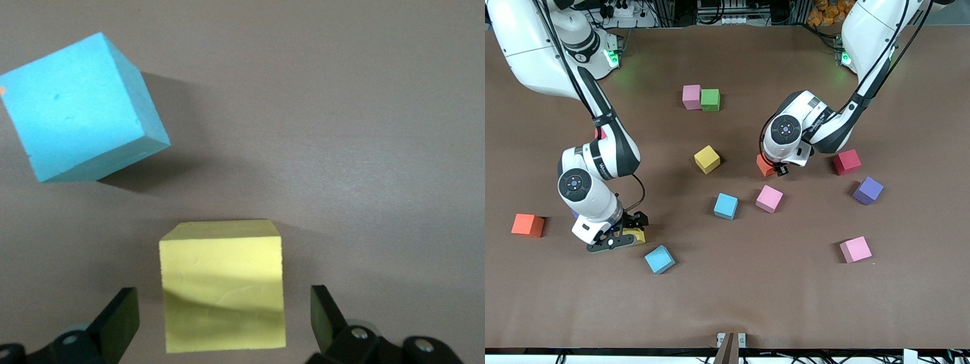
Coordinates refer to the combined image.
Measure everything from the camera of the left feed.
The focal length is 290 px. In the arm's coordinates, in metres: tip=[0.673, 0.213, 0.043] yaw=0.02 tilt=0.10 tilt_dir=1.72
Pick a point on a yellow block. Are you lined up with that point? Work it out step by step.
Yellow block: pixel (223, 292)
Going straight down, the gripper lands at: (224, 289)
Gap right in the picture ≈ 0.000 m
Gap up in the picture ≈ 0.003 m
Picture right, in the arm's axes = (cos(yaw), sin(yaw)) = (cos(0.02), sin(0.02)) = (1.000, 0.020)
Picture up, in the arm's axes = (-sin(yaw), cos(yaw)) = (-0.020, 1.000)
Move = gap right · picture right + gap up · picture up = 0.000 · (1.000, 0.020) + 0.003 · (-0.020, 1.000) = (0.000, 0.003) m
Target = tip + move = (0.673, 0.213) + (0.000, 0.003) = (0.673, 0.216) m
Distance to move = √(0.000² + 0.003²) = 0.003 m
Lined up (within 0.02 m)? 0.003 < 0.02, so yes
